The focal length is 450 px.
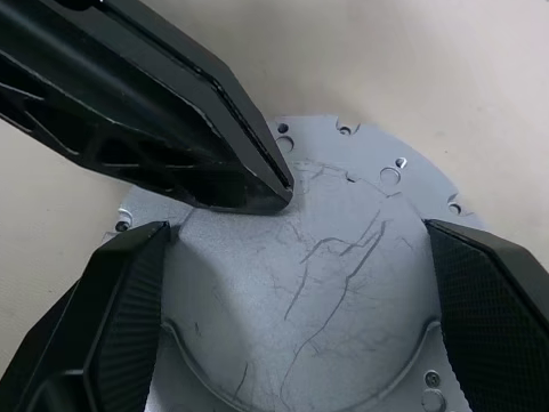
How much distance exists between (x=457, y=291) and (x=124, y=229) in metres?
0.069

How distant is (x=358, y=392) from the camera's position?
0.288ft

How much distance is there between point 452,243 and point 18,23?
8.6cm

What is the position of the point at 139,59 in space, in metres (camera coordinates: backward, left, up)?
(-0.073, 0.023, 0.025)

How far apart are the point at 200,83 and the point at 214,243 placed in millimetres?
34

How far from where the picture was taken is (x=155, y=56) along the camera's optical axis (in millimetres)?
77

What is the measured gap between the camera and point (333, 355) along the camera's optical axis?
9.0 cm

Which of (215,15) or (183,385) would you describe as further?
(215,15)

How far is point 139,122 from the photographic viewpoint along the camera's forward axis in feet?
0.239

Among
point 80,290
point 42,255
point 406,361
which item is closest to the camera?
point 80,290

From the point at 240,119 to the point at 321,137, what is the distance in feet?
0.089

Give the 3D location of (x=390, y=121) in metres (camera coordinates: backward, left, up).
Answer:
(-0.153, -0.039, 0.029)

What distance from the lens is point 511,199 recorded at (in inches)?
5.73

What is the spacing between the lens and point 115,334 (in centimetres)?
6.4

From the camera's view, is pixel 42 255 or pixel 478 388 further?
pixel 42 255

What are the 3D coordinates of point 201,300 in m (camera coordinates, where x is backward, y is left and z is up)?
(-0.093, 0.015, -0.020)

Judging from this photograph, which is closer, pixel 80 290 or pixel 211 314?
pixel 80 290

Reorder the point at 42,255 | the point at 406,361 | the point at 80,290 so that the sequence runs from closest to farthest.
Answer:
the point at 80,290
the point at 406,361
the point at 42,255

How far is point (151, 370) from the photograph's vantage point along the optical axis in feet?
0.270

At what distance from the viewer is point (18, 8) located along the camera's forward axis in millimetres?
68

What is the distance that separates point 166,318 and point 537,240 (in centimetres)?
11.4

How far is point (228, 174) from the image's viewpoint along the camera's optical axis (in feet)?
0.277

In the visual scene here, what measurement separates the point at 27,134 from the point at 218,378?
0.189 ft
